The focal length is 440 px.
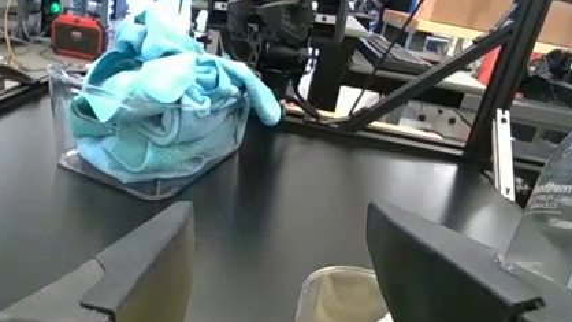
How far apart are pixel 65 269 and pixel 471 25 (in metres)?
2.462

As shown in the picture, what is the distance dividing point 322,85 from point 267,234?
843mm

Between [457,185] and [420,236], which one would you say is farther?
[457,185]

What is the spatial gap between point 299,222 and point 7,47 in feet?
15.280

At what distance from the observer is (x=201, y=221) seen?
0.423 metres

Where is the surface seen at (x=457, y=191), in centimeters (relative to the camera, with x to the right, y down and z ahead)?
(24.0, 4.2, 65.3)

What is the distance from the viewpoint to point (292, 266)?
385mm

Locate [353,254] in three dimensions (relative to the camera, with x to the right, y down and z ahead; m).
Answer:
(0.062, 0.087, 0.426)

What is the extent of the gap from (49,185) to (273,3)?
0.325 m

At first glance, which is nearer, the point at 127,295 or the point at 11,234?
the point at 127,295

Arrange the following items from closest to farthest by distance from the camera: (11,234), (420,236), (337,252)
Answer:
(420,236) < (11,234) < (337,252)

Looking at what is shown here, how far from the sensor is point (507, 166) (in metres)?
0.700

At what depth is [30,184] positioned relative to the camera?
0.430 metres

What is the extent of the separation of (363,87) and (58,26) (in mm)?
4082

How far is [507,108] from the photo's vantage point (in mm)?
786

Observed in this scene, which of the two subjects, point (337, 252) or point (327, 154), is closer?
point (337, 252)

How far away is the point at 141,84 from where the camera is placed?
16.81 inches

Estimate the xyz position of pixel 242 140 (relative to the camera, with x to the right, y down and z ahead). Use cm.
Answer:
(-6.5, -3.0, 64.8)

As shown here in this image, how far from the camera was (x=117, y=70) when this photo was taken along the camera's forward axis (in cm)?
50.2

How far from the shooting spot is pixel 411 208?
558 millimetres

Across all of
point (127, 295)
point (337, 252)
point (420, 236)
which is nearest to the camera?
point (127, 295)

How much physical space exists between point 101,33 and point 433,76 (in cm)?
434.8

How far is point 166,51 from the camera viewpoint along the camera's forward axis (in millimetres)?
484
